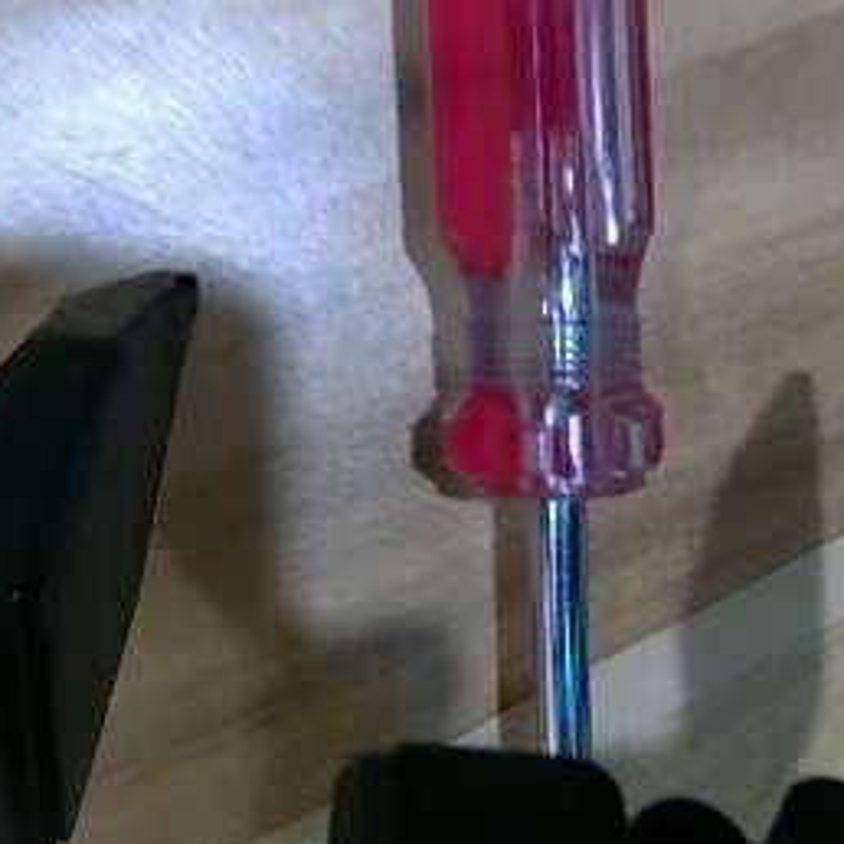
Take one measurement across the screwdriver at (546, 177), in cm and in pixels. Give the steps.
True size ≈ 2.0 cm
Edge pixels: (436, 182), (651, 174)
Apparent size = √((651 − 436)² + (182 − 174)²) = 215 px
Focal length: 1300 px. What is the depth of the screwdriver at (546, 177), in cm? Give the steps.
Distance from the camera = focal length × true size ÷ apparent size = 1300 × 2.0 ÷ 215 = 12.1 cm
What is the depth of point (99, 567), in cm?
8.9
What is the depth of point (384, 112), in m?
0.127
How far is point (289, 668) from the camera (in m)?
0.122
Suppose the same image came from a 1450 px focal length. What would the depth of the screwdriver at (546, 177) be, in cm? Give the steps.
Distance from the camera = focal length × true size ÷ apparent size = 1450 × 2.0 ÷ 215 = 13.5 cm
